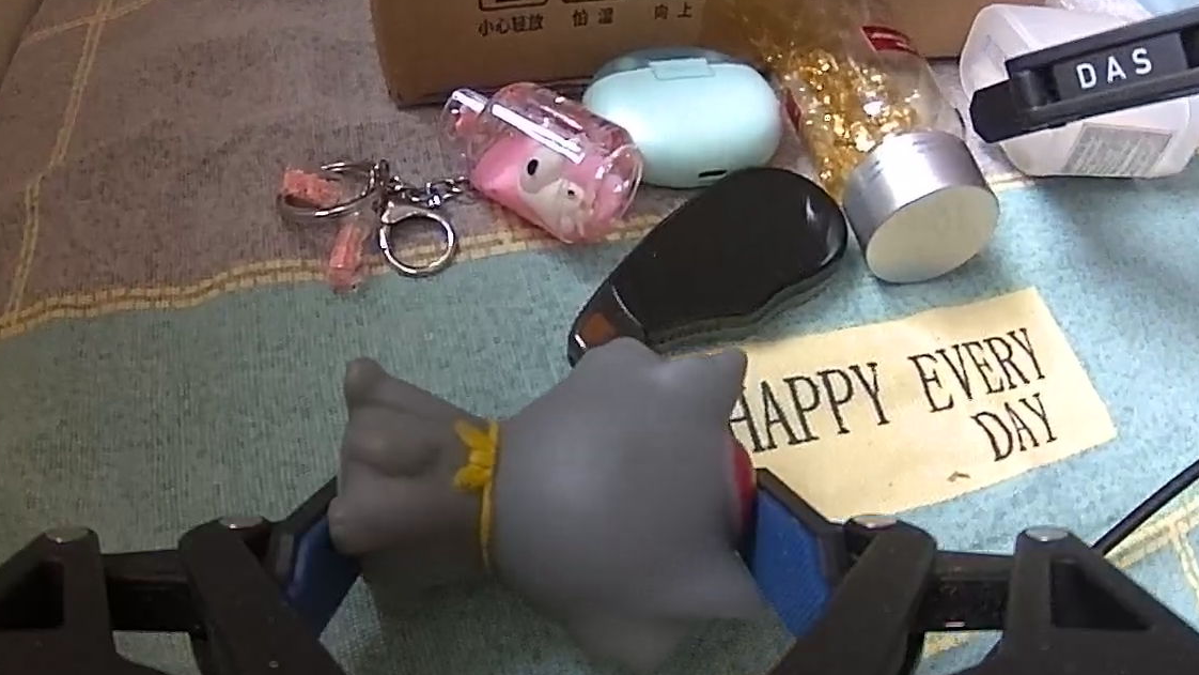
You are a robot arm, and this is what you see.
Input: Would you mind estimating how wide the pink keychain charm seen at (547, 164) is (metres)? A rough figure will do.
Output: Approximately 0.03 metres.
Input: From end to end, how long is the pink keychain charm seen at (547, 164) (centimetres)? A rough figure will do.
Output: I make the pink keychain charm seen at (547, 164) about 6 centimetres.
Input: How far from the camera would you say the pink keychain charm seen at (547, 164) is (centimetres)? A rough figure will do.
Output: Estimated at 20 centimetres.
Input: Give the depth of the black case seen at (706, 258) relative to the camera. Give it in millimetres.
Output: Roughly 196 millimetres.
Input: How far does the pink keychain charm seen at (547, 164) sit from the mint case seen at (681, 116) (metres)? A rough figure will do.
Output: Approximately 0.04 metres.
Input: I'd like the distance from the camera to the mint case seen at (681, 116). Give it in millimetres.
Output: Depth: 216 millimetres.
